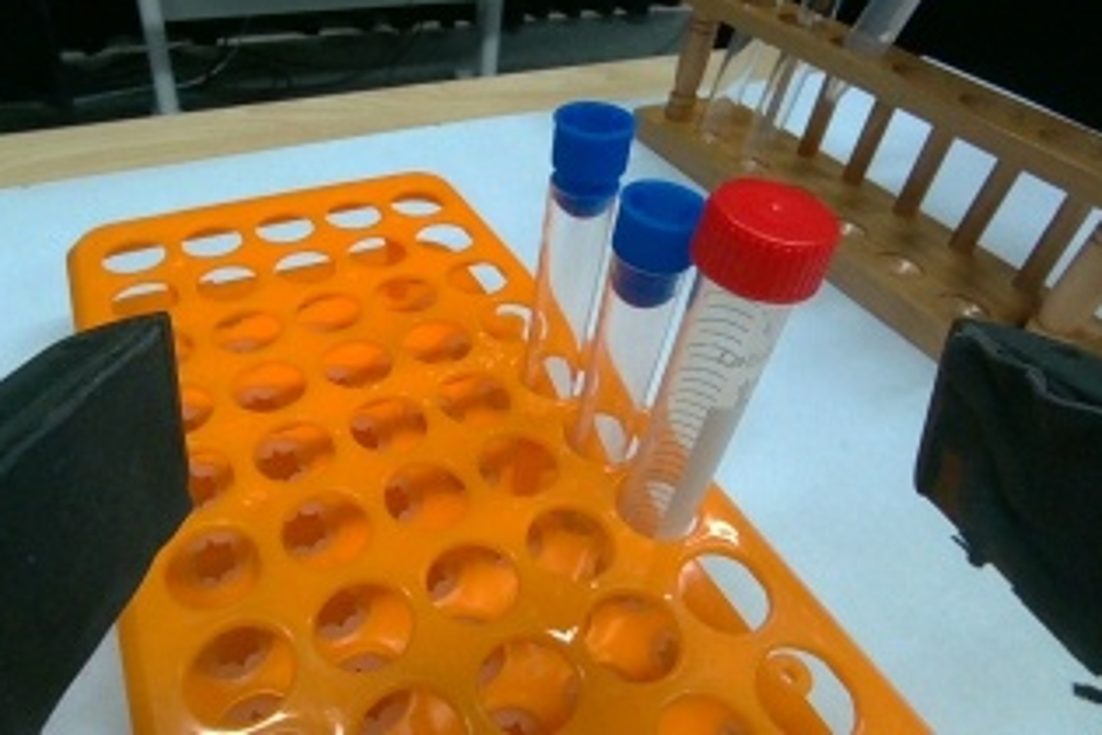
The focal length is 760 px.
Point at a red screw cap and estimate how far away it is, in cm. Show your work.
Pixel: (764, 239)
Edge pixels: (705, 218), (827, 263)
Apparent span = √((827 - 705)² + (263 - 218)²) = 130 px
Actual span ≈ 1.9 cm
Distance from the camera = focal length · actual span / apparent span = 760 · 1.9 / 130 = 11.1 cm
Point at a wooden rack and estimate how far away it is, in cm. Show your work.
Pixel: (914, 271)
Edge pixels: (858, 300), (953, 75)
Apparent span = √((953 - 858)² + (300 - 75)²) = 244 px
Actual span ≈ 9.2 cm
Distance from the camera = focal length · actual span / apparent span = 760 · 9.2 / 244 = 28.7 cm
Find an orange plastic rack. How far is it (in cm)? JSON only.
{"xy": [404, 586], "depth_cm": 14.6}
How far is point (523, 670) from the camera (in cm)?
13.8
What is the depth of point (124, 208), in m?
0.327
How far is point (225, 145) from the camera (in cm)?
41.7
